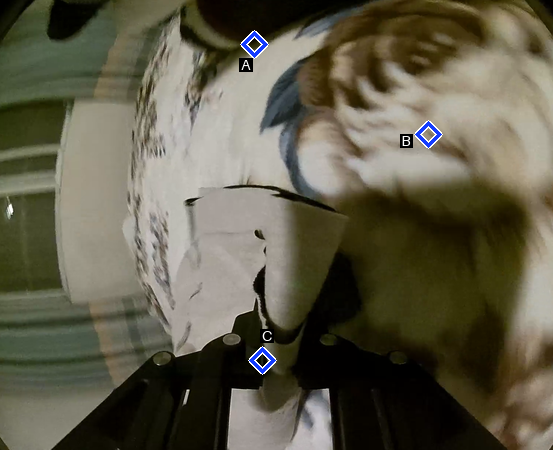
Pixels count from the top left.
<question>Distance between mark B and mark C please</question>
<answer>roughly 4.1 inches</answer>
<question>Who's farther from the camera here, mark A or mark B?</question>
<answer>mark A</answer>
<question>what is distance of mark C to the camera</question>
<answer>roughly 2.8 inches</answer>
